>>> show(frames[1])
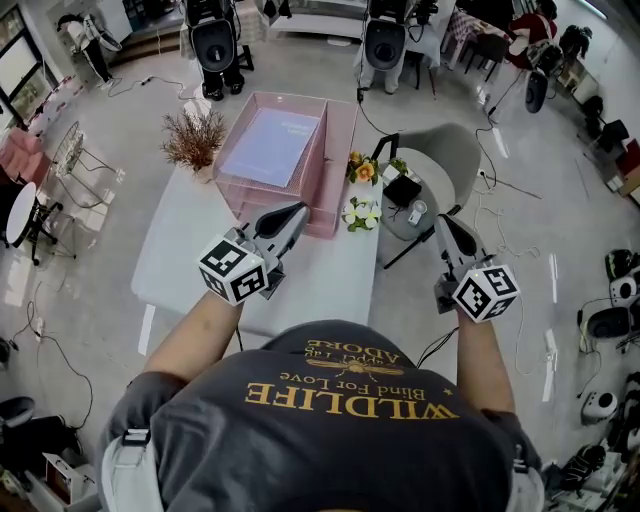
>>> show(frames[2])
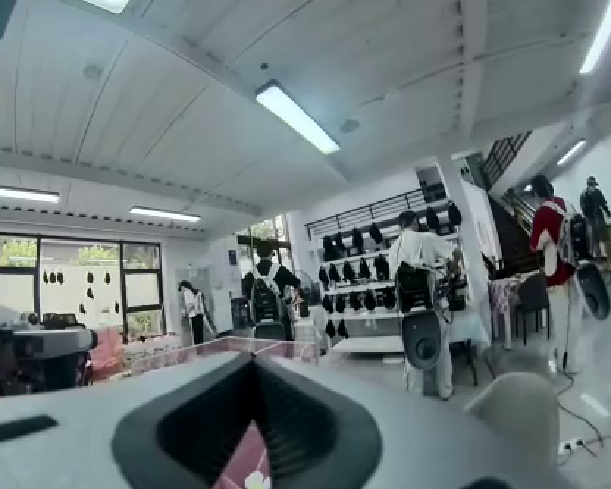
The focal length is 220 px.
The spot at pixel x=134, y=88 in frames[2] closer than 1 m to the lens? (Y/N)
N
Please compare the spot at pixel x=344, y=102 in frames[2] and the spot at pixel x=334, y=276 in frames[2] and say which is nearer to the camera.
spot at pixel x=344, y=102 in frames[2]
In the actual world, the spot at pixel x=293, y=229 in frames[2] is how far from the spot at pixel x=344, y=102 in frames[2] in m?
6.10
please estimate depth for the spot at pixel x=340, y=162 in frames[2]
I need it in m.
3.32
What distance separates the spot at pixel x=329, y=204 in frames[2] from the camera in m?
9.29
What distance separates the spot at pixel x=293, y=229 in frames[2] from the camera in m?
8.04
